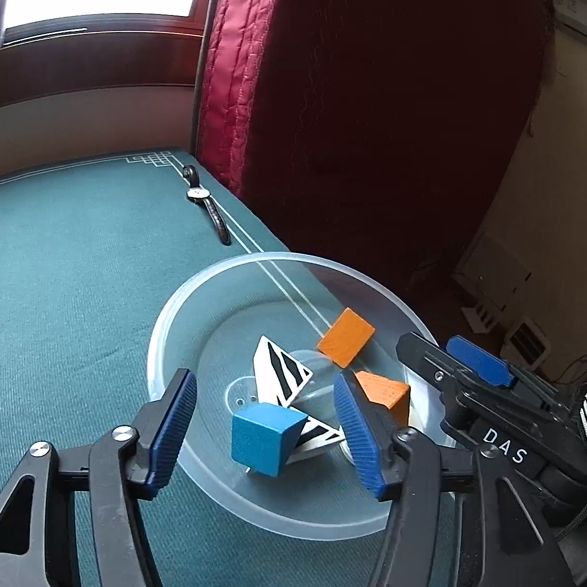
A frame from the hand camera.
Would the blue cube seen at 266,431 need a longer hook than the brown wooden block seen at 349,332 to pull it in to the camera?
No
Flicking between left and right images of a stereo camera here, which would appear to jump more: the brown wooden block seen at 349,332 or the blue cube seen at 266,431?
The blue cube
